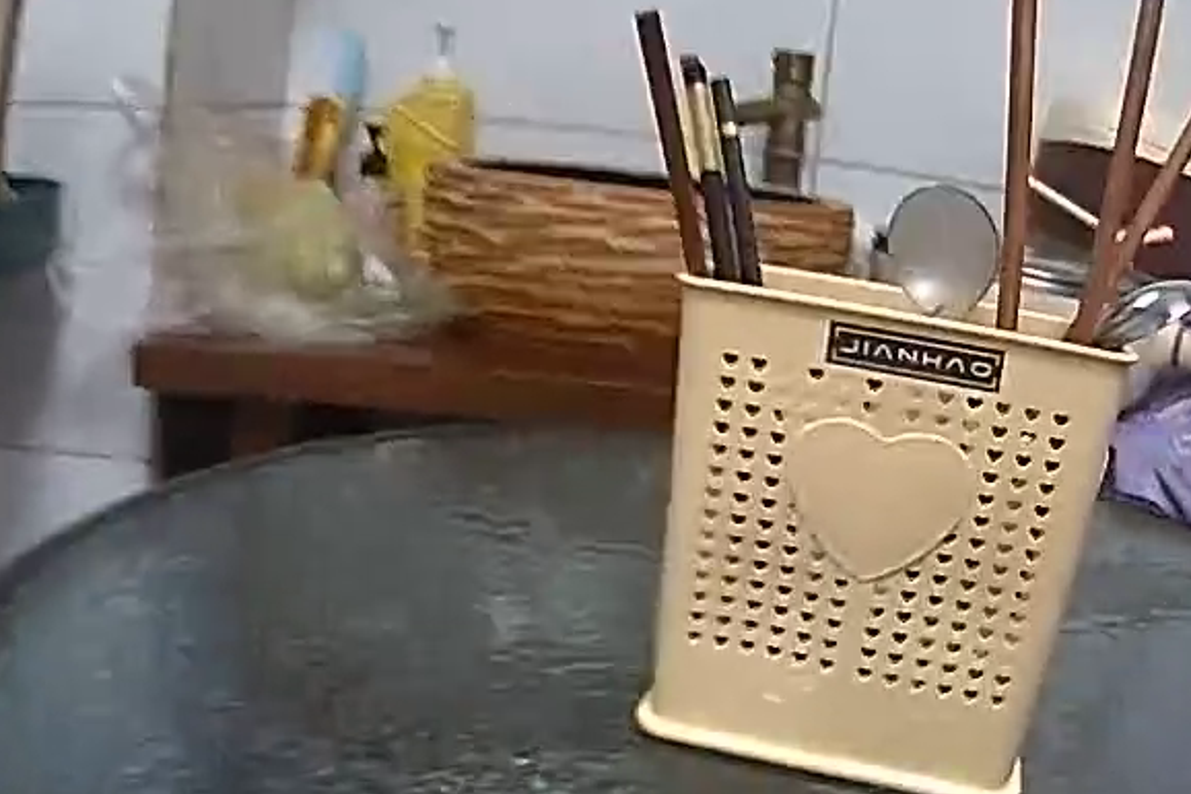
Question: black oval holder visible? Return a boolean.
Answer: false

